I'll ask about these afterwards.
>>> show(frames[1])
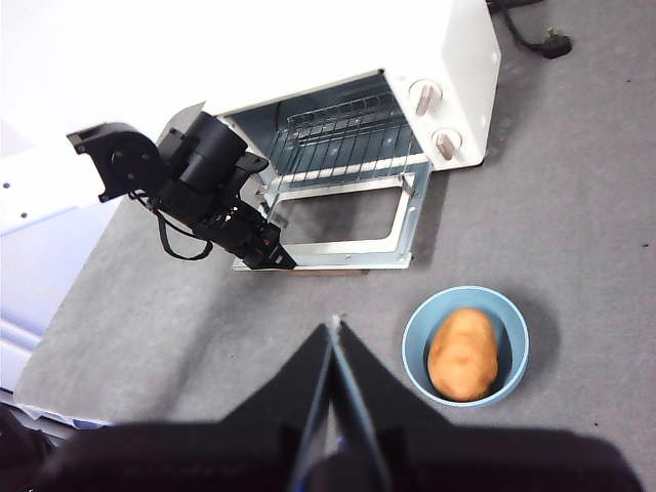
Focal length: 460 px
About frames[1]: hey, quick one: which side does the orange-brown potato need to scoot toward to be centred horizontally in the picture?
Left.
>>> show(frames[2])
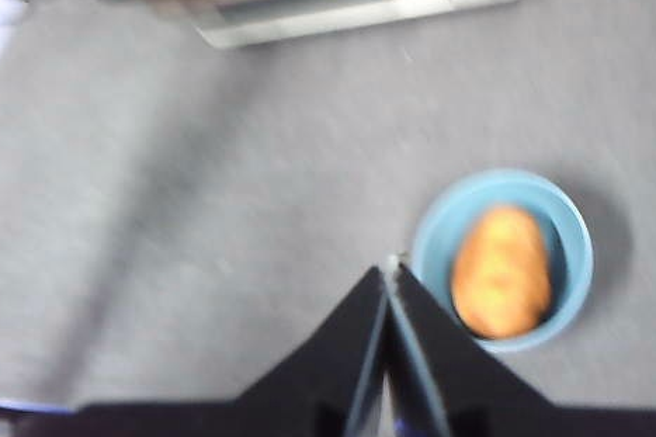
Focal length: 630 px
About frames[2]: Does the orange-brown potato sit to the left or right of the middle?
Right.
